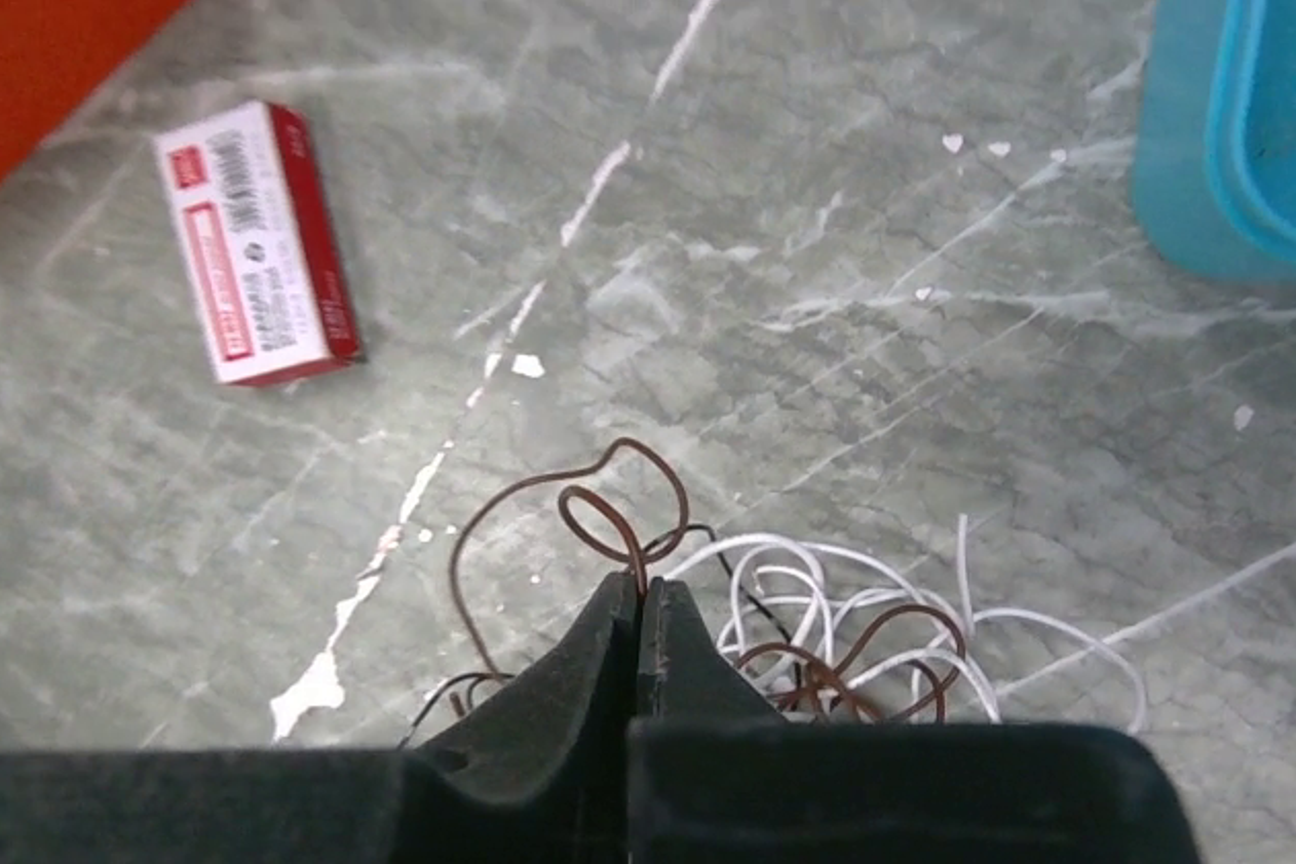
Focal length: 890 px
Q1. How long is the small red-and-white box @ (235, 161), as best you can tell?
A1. 7.1cm

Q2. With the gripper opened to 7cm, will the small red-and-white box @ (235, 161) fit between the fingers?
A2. yes

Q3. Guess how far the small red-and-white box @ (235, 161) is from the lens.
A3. 23.6cm

